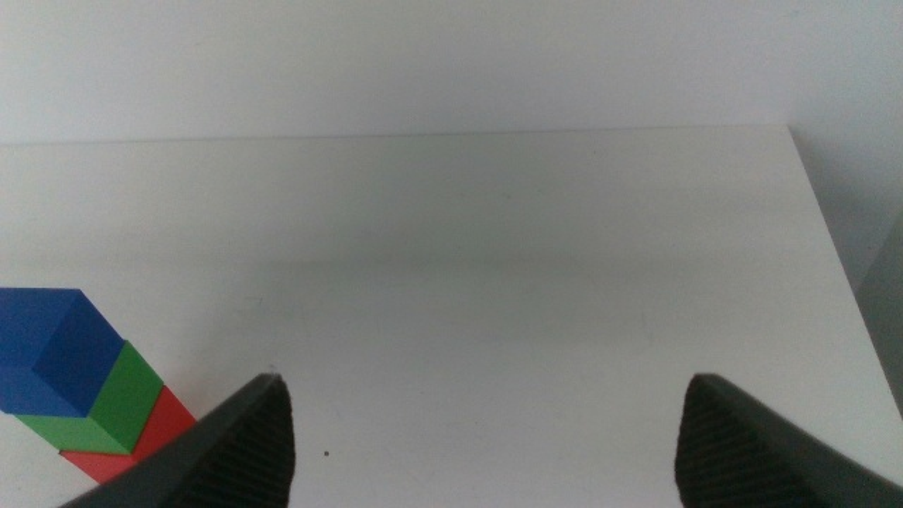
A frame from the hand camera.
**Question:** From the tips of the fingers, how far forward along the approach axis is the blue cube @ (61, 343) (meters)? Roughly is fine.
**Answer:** About 0.19 m along the axis.

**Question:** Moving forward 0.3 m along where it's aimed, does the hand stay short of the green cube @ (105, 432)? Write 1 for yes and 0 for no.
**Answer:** 0

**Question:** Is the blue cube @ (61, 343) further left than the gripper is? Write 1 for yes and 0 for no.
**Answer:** 1

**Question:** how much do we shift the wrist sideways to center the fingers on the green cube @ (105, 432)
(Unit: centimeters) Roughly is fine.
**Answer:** Maybe 20 cm to the left.

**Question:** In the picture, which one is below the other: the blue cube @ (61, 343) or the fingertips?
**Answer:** In the picture, the fingertips are below the blue cube @ (61, 343).

